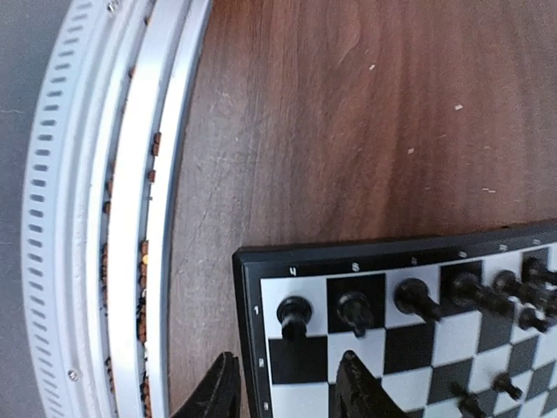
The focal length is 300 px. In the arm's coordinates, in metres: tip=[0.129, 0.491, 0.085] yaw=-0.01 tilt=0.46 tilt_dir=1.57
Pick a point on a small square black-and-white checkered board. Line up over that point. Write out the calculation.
Small square black-and-white checkered board: at (416, 357)
Where the gripper would land: (287, 323)
Offset right in the image ≈ 0.073 m
Offset up in the image ≈ -0.031 m
Image right, in the arm's axes = (cos(yaw), sin(yaw)) = (cos(-0.01), sin(-0.01)) = (1.000, -0.010)
Image up, in the arm's axes = (-sin(yaw), cos(yaw)) = (0.010, 1.000)
Move = offset right × image right + offset up × image up = 0.073 × (1.000, -0.010) + (-0.031) × (0.010, 1.000) = (0.073, -0.032) m
Target = tip + move = (0.129, 0.491) + (0.073, -0.032) = (0.202, 0.459) m
Distance to move = √(0.073² + (-0.032)²) = 0.080 m
Lined up already (within 0.02 m)? 0.080 ≥ 0.02, so no
